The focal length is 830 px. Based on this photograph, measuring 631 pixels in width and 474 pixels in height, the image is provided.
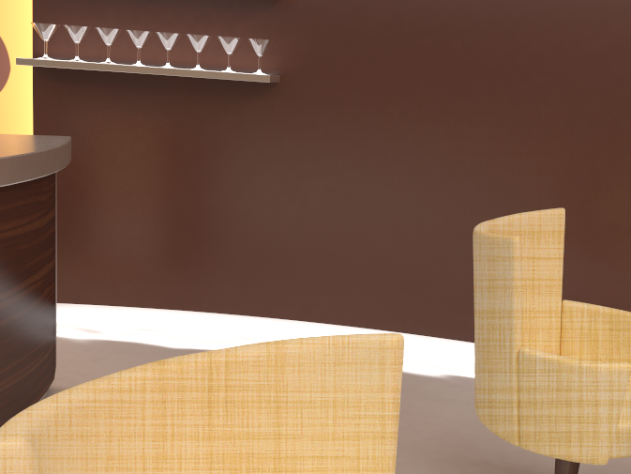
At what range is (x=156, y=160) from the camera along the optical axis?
4.49 metres

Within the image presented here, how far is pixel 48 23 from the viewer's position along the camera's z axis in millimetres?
4190

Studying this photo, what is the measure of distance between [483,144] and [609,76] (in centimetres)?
69

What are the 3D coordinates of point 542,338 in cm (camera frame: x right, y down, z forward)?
(84, 38, 305)

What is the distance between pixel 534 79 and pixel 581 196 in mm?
621

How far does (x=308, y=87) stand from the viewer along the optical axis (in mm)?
4314

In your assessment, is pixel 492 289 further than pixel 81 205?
No

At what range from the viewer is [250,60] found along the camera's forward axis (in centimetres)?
433

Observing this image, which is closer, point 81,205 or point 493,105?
point 493,105

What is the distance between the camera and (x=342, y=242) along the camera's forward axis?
443 centimetres

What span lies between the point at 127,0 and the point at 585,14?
2.30 meters

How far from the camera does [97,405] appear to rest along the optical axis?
1.24 metres

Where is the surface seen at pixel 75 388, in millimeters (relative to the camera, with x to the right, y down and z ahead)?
(-349, 220, 1245)

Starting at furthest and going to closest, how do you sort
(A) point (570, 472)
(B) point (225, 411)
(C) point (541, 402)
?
1. (A) point (570, 472)
2. (C) point (541, 402)
3. (B) point (225, 411)

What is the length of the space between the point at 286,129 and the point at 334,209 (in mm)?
488

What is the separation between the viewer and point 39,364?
3394 mm

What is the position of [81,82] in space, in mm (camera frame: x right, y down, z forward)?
(-1220, -809, 4424)

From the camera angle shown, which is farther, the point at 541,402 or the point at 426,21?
the point at 426,21

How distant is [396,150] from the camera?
4273 millimetres

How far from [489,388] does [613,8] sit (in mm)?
2128

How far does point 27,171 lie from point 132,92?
1.50 metres

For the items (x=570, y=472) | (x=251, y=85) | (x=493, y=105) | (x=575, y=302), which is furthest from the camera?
(x=251, y=85)

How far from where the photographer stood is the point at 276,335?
15.1ft
